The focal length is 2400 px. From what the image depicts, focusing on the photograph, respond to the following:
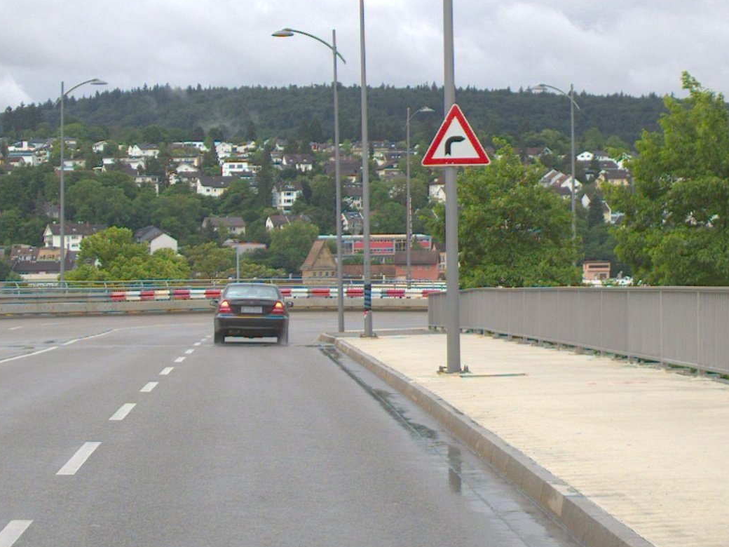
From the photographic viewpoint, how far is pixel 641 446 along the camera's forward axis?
1677 cm

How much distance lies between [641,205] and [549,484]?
4048 cm

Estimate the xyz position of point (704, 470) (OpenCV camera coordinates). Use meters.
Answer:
(2.08, 1.20, 14.76)

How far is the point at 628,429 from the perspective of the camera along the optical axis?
18433mm

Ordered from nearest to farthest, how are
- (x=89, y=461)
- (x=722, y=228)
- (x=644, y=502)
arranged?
(x=644, y=502) < (x=89, y=461) < (x=722, y=228)

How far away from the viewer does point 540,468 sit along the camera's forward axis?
1573cm

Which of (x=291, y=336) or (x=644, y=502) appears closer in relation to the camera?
(x=644, y=502)

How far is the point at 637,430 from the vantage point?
18.4 metres

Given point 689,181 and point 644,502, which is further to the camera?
point 689,181

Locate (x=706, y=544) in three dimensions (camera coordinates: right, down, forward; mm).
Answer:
(1587, 1249, 11188)

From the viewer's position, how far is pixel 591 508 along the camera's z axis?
13.2 metres

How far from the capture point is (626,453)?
53.3 ft

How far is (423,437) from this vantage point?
1996 centimetres

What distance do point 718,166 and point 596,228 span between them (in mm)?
10748

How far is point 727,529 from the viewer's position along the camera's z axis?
11764 millimetres

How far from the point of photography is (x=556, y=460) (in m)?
15.9

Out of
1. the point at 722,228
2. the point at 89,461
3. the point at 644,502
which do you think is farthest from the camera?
the point at 722,228

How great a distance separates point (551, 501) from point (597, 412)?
540cm

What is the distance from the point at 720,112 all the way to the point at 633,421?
36.1 meters

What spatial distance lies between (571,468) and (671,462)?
0.64 metres

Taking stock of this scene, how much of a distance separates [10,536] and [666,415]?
8714mm

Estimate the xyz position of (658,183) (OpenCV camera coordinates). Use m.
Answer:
(6.67, -2.03, 54.75)

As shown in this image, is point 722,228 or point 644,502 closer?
point 644,502
